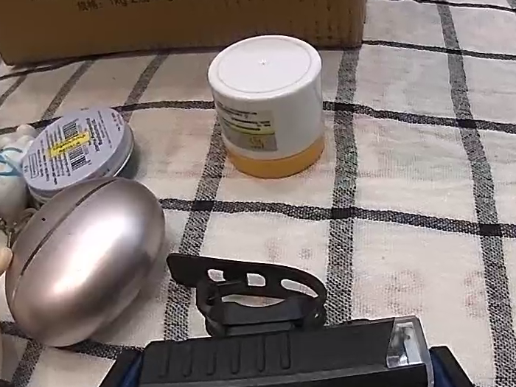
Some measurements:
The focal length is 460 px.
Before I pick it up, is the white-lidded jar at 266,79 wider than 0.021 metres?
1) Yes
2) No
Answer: 1
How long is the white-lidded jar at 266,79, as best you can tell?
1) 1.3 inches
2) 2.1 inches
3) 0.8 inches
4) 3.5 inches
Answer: 2
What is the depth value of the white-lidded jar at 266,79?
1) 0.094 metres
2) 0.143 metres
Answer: 2
